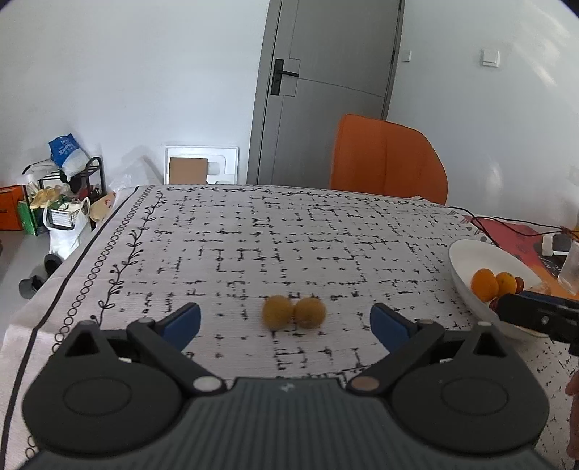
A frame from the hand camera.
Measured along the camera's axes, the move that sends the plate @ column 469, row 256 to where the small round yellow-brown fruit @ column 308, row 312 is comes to 25.1 cm to the left, 3.6 cm down and 11.3 cm back.
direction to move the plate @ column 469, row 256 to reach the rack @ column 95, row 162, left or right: left
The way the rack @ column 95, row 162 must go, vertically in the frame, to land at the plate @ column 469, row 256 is down.
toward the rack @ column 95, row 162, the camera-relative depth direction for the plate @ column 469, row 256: farther
